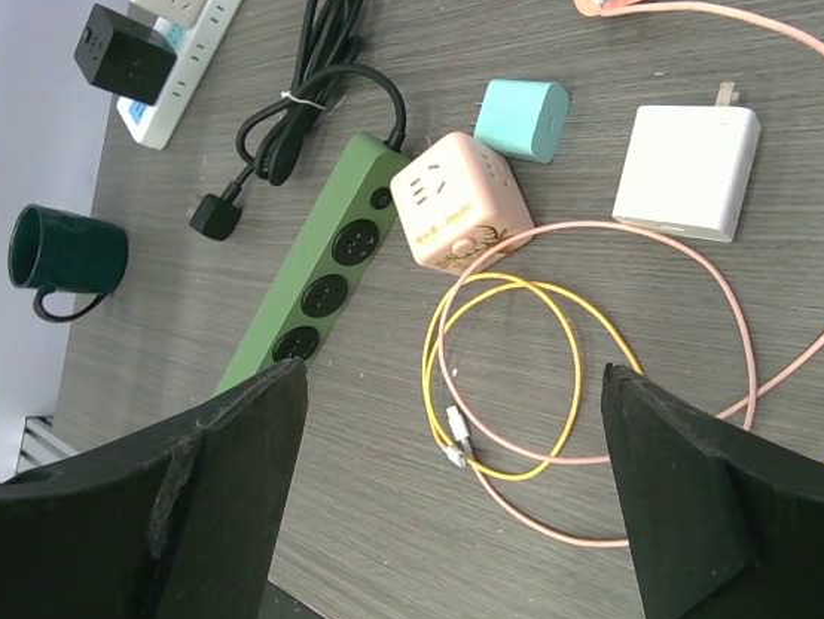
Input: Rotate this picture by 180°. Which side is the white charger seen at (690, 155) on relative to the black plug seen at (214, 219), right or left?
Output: left
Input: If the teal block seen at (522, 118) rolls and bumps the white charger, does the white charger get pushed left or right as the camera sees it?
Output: right
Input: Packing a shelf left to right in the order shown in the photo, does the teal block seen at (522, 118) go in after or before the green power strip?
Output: after
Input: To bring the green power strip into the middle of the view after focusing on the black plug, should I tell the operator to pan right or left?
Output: right
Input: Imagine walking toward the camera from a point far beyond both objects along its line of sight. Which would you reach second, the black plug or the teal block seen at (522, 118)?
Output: the teal block
